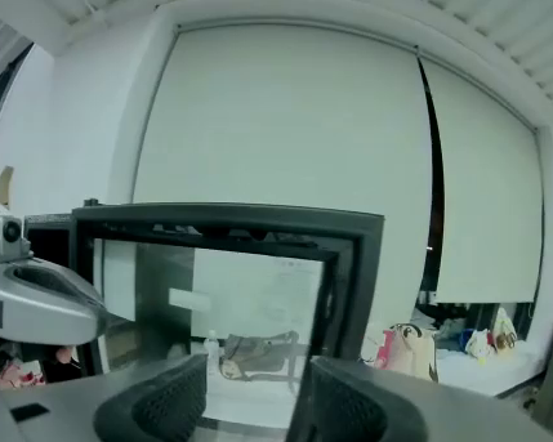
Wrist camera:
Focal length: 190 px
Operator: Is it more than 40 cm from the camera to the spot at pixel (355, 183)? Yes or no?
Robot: yes
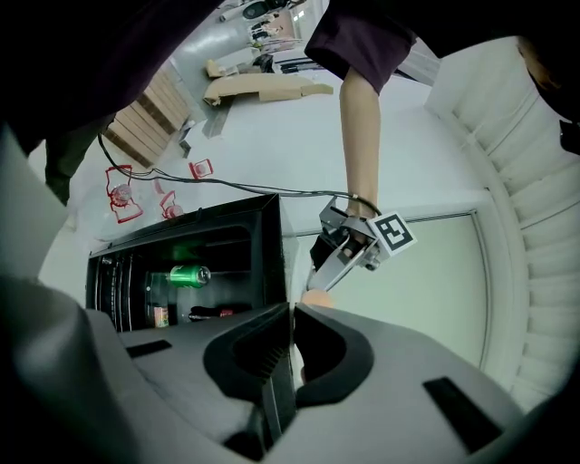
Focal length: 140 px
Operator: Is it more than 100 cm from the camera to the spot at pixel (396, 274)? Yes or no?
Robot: no
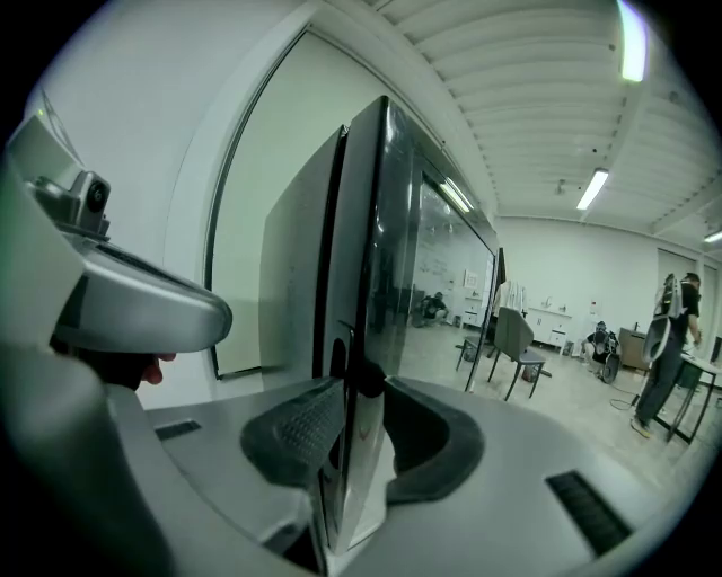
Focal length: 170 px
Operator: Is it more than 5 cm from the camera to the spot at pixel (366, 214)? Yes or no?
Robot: yes
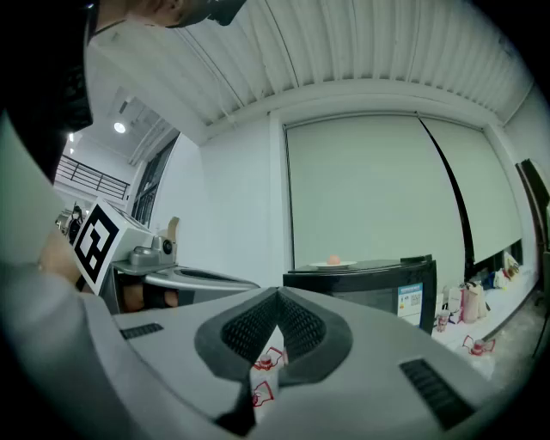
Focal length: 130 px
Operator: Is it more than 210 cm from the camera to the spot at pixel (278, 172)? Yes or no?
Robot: no
